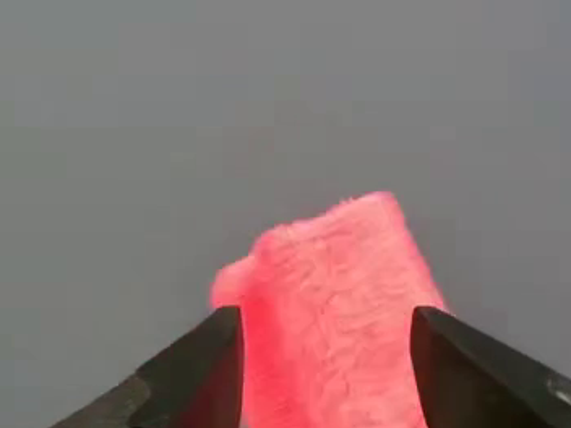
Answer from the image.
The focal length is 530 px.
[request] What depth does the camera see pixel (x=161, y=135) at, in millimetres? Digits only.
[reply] 211
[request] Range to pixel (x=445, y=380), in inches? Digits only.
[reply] 3.5
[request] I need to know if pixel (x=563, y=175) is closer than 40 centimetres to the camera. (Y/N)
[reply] Y.
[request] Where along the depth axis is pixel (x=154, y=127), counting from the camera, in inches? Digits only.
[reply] 8.3
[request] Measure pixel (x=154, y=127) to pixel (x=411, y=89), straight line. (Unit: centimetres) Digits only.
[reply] 10.3
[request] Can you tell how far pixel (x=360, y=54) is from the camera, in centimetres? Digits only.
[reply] 21.4
